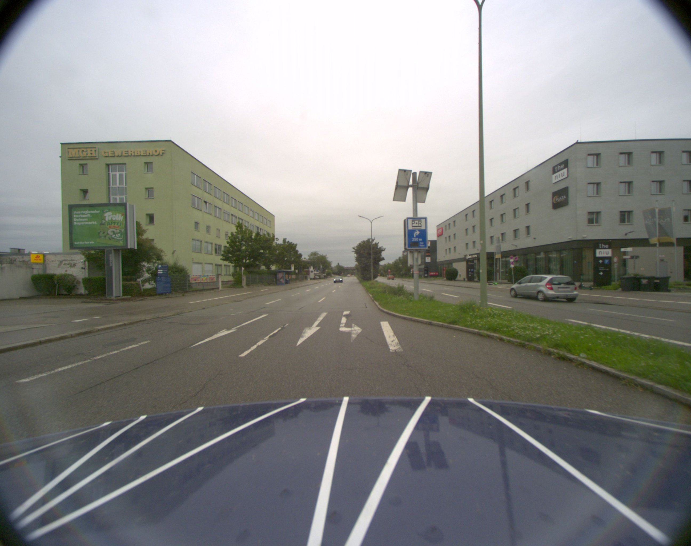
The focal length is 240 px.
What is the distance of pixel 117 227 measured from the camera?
1483 centimetres

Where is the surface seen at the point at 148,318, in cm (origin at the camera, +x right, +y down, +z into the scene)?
(-899, 193, 1097)

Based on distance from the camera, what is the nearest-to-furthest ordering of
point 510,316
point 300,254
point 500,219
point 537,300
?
1. point 510,316
2. point 537,300
3. point 500,219
4. point 300,254

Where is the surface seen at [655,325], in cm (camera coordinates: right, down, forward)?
(958, 155, 752)

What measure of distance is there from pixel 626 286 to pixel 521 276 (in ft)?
42.1

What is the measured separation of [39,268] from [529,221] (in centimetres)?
5045

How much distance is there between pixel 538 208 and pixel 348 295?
29.8m

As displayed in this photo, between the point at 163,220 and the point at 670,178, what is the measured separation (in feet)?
190

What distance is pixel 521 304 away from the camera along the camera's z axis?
12.5 meters

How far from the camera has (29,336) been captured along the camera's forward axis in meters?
7.44

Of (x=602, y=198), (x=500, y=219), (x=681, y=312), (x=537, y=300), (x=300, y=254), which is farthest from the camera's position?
(x=300, y=254)

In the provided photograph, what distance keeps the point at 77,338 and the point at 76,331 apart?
3.22 feet

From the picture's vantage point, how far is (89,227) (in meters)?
14.9

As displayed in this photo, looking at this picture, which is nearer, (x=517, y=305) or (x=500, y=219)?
(x=517, y=305)

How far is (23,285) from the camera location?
16627 mm

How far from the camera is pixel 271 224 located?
6791cm

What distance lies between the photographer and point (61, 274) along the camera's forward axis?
1785 centimetres

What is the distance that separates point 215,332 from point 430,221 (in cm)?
993

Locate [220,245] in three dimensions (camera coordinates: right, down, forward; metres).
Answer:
(-22.19, -5.21, 42.71)

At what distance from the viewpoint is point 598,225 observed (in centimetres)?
2607

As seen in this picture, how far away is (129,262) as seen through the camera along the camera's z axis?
17.1 m

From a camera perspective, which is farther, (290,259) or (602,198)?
(290,259)

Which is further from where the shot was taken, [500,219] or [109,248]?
[500,219]
